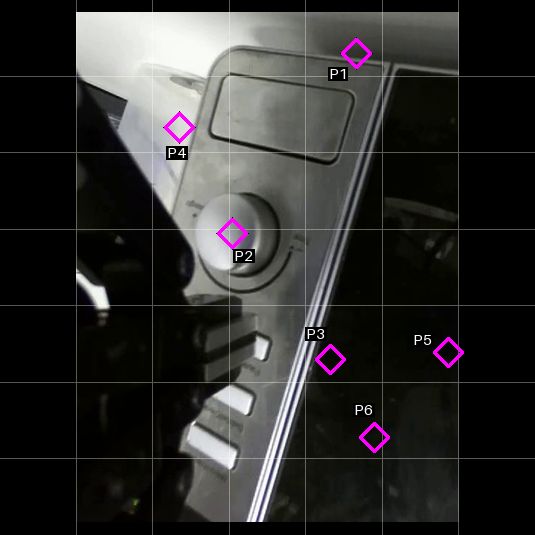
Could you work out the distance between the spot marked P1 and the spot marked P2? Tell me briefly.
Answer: 10.0cm
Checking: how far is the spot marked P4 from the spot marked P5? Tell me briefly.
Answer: 32.6cm
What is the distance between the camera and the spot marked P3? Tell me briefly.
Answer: 18.9cm or so.
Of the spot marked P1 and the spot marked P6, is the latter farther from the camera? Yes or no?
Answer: No.
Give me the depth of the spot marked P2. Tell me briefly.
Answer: About 20.0cm from the camera.
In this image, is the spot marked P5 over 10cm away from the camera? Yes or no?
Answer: Yes.
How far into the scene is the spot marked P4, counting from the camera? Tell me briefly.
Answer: 43.4cm, roughly.
